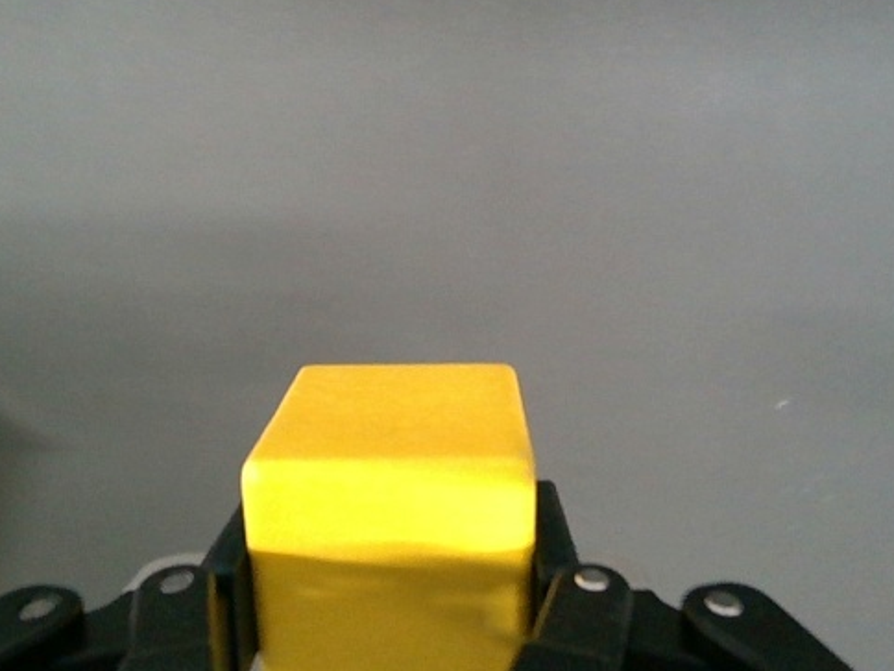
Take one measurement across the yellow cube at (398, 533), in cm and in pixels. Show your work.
True span ≈ 4.9 cm
Endpoints: (244, 533), (536, 533)
Apparent span = 536 − 244 = 292 px
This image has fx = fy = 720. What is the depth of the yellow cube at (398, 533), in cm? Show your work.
Depth = focal length × true span ÷ apparent span = 720 × 4.9 ÷ 292 = 12.1 cm
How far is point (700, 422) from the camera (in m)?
0.517
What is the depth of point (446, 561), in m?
0.120
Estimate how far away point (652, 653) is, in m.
0.104
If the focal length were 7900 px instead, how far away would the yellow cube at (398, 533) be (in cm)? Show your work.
Depth = focal length × true span ÷ apparent span = 7900 × 4.9 ÷ 292 = 132.6 cm
